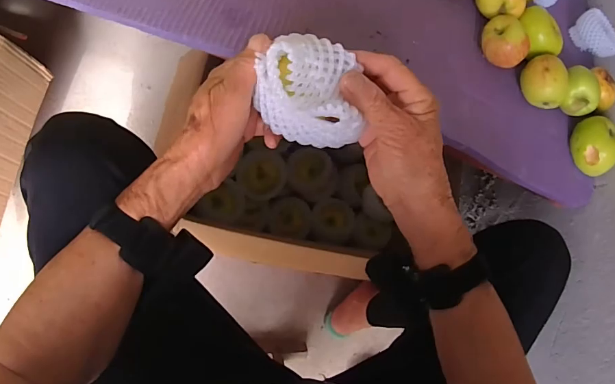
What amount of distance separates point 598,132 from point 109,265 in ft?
1.82

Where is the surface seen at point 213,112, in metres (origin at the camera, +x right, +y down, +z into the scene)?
(-0.063, -0.054, 0.277)

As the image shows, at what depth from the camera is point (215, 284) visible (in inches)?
29.27

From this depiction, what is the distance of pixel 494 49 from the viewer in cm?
43.4

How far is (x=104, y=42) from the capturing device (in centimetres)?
77.3

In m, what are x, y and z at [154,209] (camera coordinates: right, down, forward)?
(-0.104, 0.013, 0.277)

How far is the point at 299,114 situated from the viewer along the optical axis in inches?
10.64

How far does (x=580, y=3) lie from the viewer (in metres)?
0.59

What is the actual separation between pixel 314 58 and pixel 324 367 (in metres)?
0.68

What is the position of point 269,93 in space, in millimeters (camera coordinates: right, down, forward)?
(-25, -65, 273)

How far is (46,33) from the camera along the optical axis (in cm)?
73.7

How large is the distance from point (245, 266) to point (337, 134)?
1.799ft

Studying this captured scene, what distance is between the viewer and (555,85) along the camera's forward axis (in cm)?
43.3

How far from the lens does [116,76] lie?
763mm

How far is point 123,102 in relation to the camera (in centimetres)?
75.3

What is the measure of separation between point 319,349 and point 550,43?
0.66 m
